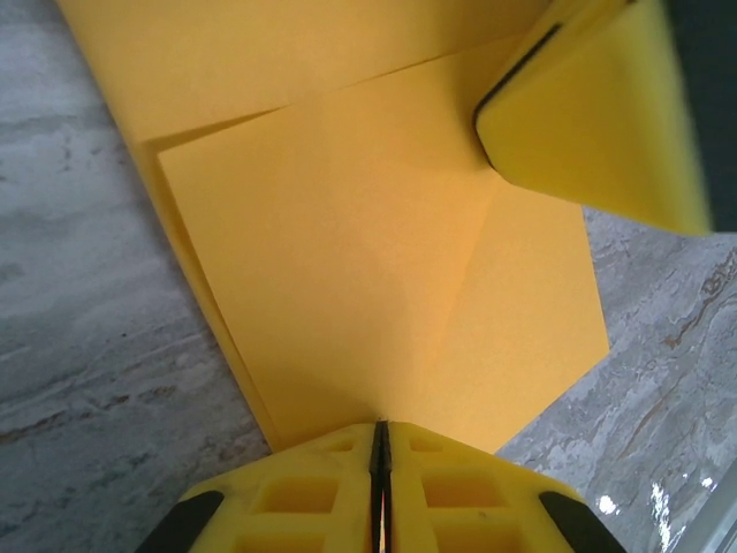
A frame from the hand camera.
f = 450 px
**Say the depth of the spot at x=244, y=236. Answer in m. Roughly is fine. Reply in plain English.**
The distance from the camera to the spot at x=244, y=236 is 0.07 metres.

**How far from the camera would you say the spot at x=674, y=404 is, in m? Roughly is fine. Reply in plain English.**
From the viewpoint of this photo, the spot at x=674, y=404 is 0.16 metres away.

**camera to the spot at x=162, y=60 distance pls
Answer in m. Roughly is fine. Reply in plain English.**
The camera is separated from the spot at x=162, y=60 by 0.07 metres.

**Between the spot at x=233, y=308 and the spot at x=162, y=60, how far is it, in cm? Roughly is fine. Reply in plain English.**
The Euclidean distance from the spot at x=162, y=60 to the spot at x=233, y=308 measures 4 centimetres.

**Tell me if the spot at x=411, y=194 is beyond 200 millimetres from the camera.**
No

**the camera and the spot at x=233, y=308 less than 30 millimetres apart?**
No

